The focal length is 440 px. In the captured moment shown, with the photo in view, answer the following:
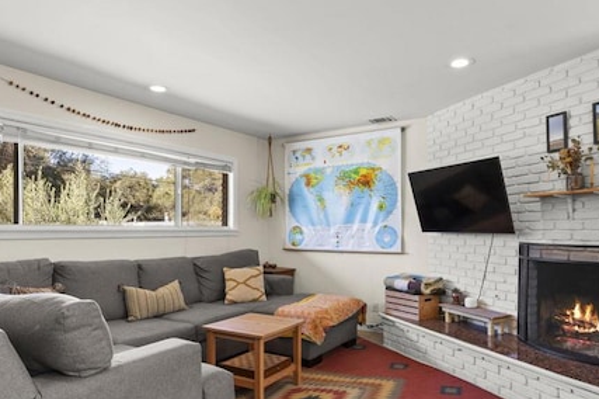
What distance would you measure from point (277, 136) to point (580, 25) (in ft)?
11.7

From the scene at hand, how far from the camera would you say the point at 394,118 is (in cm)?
451

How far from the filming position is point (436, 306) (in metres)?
3.89

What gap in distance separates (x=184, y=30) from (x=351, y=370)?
2.76 m

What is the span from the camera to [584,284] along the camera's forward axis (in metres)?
2.78

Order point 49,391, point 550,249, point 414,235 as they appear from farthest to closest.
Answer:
1. point 414,235
2. point 550,249
3. point 49,391

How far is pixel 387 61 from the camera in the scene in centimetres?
310

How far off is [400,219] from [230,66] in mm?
2291

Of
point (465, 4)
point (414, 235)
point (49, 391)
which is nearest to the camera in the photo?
point (49, 391)

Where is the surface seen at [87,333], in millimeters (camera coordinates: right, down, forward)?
(-757, 484, 1583)

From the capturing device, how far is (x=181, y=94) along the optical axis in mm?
3936

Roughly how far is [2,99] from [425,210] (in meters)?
3.52

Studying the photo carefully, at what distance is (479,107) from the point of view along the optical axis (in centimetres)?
377

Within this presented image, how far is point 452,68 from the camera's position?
3183 mm

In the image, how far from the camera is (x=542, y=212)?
3.16 m

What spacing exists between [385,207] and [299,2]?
8.66 feet

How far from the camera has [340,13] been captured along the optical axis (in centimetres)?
247

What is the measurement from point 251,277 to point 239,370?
1320 mm

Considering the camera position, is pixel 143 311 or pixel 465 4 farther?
pixel 143 311

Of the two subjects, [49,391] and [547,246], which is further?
[547,246]

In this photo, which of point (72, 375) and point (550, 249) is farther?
point (550, 249)

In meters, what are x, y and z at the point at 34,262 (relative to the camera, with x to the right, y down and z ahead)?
(-1.95, 0.47, 3.32)

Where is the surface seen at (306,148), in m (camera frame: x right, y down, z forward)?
(0.10, -0.60, 5.27)
